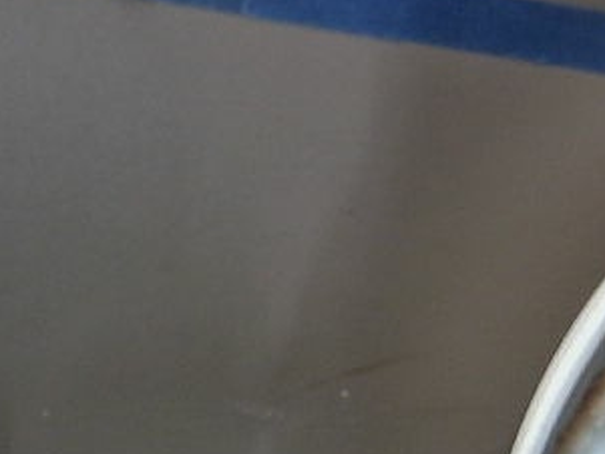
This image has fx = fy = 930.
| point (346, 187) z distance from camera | 0.154 meters. |
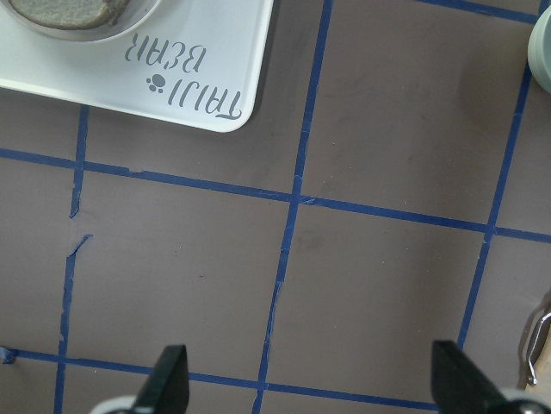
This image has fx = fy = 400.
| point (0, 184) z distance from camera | 0.442 meters. |
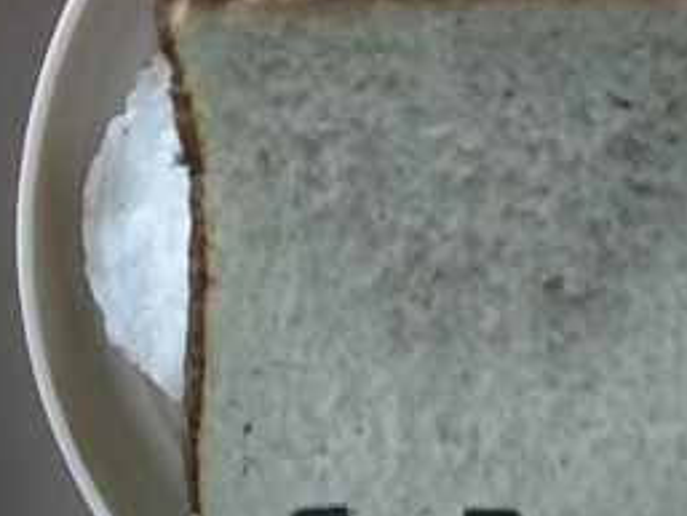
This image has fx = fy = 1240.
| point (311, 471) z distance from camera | 0.212 meters. |
